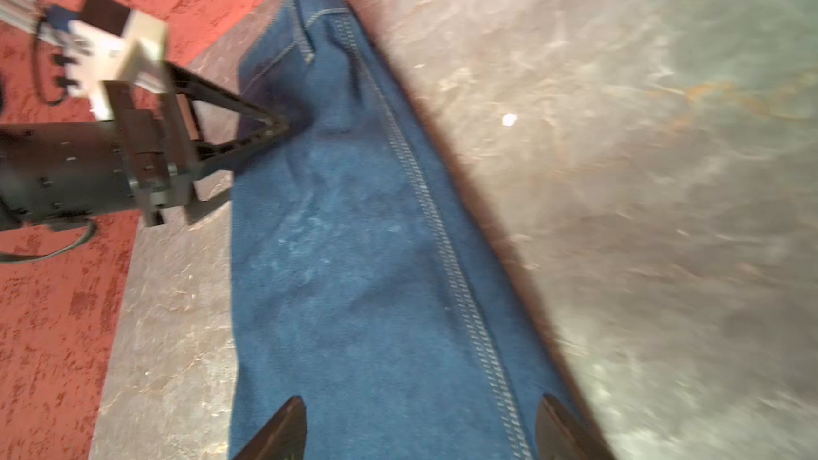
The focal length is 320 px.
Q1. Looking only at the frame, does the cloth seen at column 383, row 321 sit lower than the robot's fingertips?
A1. No.

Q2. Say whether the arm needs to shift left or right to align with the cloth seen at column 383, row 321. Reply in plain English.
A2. Left, that's it.

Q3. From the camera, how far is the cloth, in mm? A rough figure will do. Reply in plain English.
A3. Looks like 217 mm.

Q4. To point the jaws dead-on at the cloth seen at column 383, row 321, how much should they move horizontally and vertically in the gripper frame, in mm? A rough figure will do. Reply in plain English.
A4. Move the gripper 20 mm left and 59 mm down.

